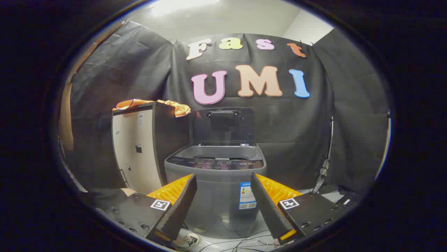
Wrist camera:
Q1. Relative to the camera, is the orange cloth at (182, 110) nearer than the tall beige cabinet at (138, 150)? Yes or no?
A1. no

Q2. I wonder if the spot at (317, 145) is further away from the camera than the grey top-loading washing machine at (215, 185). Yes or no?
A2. yes

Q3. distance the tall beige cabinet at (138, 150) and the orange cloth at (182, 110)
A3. 290 millimetres

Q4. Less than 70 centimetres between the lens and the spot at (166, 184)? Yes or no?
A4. yes

